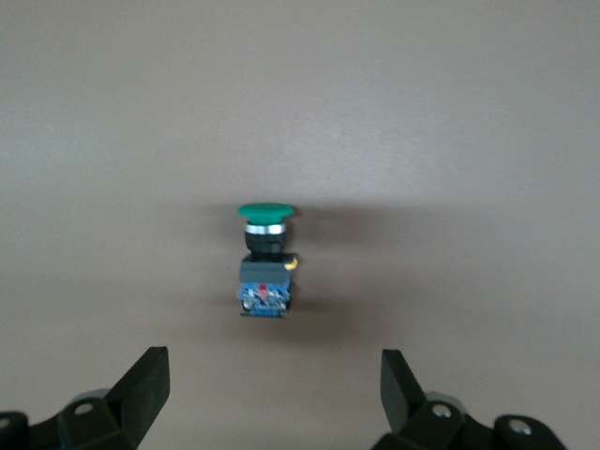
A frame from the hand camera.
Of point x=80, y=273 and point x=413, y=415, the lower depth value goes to point x=413, y=415.
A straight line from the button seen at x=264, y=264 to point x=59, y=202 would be 0.181 metres long.
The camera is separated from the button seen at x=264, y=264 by 0.250 metres.
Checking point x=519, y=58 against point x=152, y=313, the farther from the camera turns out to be point x=152, y=313.
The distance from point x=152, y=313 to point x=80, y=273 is 0.069 metres.
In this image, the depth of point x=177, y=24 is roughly 0.265 metres.
